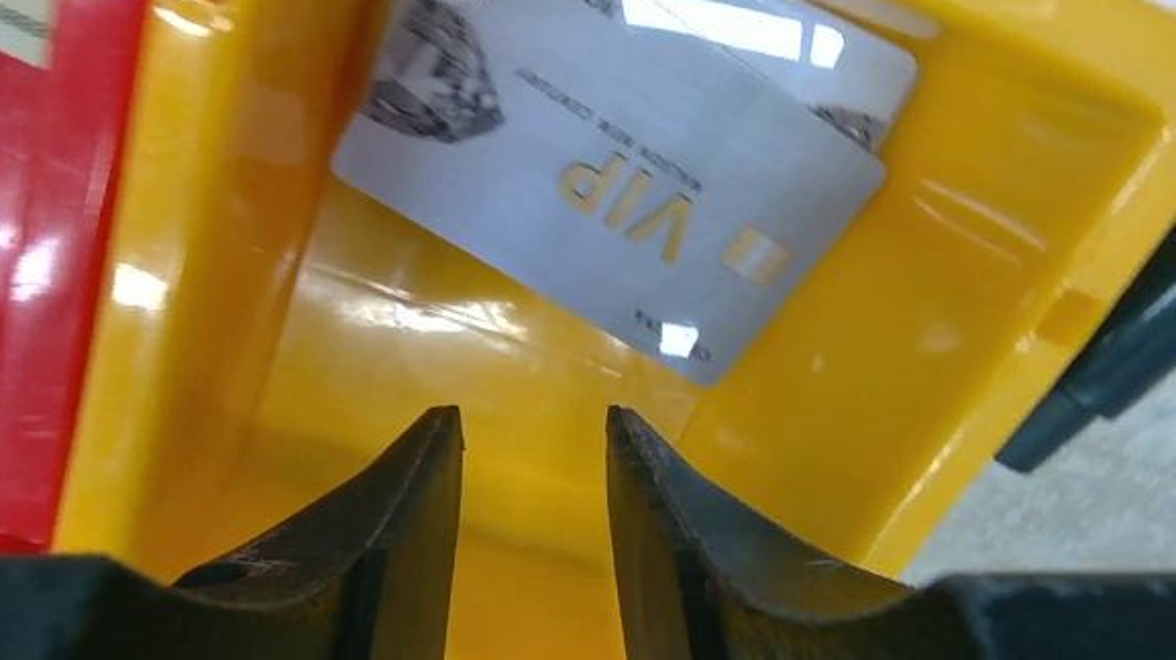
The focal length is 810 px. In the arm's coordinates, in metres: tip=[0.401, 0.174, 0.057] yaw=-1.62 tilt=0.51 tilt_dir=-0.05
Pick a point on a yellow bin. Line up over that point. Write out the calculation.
Yellow bin: pixel (1050, 115)
Going straight down, the gripper lands at: (533, 344)
Gap right in the picture: about 0.070 m
Gap up in the picture: about 0.059 m
Picture right, in the arm's axes = (cos(yaw), sin(yaw)) = (cos(-1.62), sin(-1.62)) = (-0.049, -0.999)
Picture up, in the arm's axes = (-sin(yaw), cos(yaw)) = (0.999, -0.049)
Move = gap right * picture right + gap up * picture up = 0.070 * (-0.049, -0.999) + 0.059 * (0.999, -0.049) = (0.056, -0.073) m
Goal = tip + move = (0.401, 0.174) + (0.056, -0.073) = (0.457, 0.101) m
Length of the move = sqrt(0.056^2 + (-0.073)^2) = 0.092 m
Lined up already (within 0.02 m)? 0.092 >= 0.02, so no
